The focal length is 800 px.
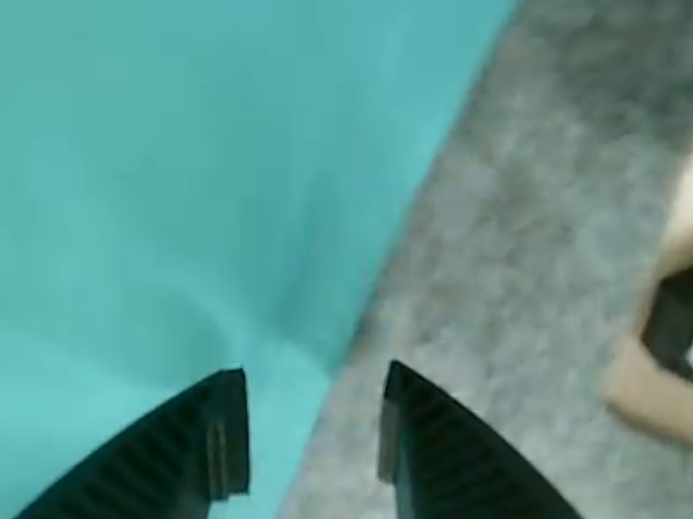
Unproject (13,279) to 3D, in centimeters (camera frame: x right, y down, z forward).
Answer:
(-5.0, 0.3, 11.7)

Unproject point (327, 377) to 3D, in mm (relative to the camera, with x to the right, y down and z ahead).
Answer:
(-3, 20, 134)

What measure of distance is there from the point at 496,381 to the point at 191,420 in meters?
0.054

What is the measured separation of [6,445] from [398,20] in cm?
9.5

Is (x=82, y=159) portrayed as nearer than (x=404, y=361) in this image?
Yes

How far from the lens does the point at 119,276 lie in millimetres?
119

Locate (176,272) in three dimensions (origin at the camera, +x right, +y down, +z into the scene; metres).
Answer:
(-0.026, 0.002, 0.120)

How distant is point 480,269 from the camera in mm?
125

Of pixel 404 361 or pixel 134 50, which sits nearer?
pixel 134 50

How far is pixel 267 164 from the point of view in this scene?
112 millimetres

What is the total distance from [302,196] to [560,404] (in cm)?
6.3

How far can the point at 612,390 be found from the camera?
0.473ft

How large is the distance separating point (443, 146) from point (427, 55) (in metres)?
0.013

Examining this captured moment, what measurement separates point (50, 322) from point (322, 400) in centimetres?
4.7

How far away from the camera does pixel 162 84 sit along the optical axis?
0.104 metres

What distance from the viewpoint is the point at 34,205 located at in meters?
0.111

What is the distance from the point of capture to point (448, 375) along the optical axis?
13.7cm

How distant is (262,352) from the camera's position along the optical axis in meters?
0.130

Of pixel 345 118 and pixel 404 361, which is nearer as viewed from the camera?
pixel 345 118

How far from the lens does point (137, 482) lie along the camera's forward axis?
0.329 feet
